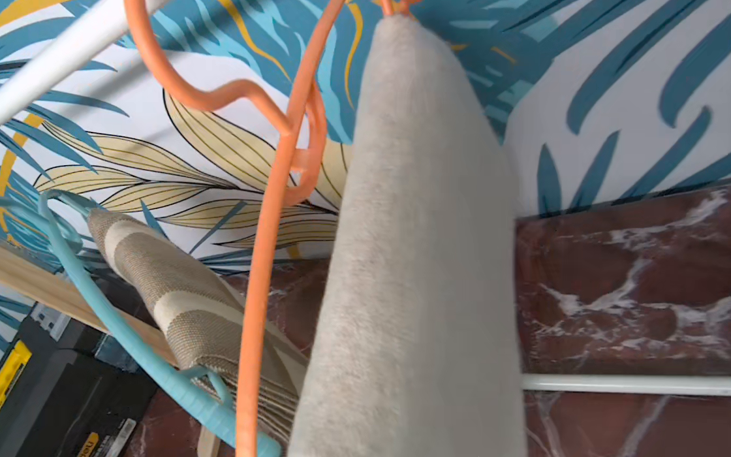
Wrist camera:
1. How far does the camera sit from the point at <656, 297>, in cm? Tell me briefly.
The point at <656, 297> is at a depth of 47 cm.
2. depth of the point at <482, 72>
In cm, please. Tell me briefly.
Measured from the camera, the point at <482, 72> is 42 cm away.
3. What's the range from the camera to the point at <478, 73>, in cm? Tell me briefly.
The distance from the camera to the point at <478, 73> is 42 cm.
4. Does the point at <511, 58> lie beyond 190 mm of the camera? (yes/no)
Yes.
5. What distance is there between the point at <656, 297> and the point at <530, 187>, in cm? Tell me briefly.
Straight-line distance, the point at <656, 297> to the point at <530, 187>: 14 cm.
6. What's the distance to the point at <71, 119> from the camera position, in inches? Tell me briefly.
From the lens, the point at <71, 119> is about 18 in away.
